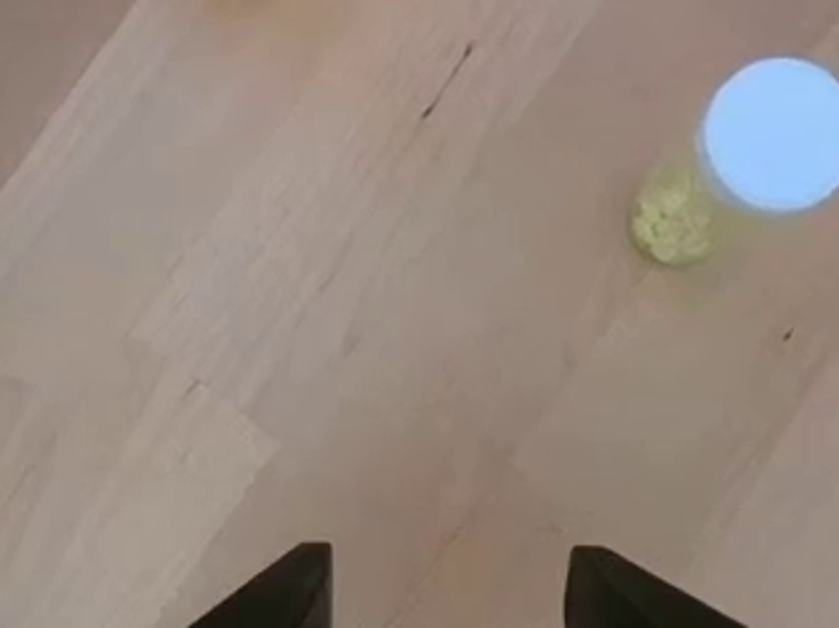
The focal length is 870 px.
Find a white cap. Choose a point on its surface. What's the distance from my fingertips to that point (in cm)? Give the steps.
Where the fingertips would meet: at (452, 593), depth ≈ 11.0 cm
White cap: at (781, 126), depth ≈ 14.7 cm
Ahead = object depth − fingertip depth = 14.7 − 11.0 = 3.7 cm
Right of the fingertips ≈ 6.0 cm
Down from the fingertips ≈ -7.3 cm
Total distance = √(ahead² + right² + down²) = √(3.7² + 6.0² + (-7.3)²) = 10.1 cm
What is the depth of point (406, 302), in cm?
21.1
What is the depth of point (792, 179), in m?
0.147
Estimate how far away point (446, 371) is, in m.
0.212
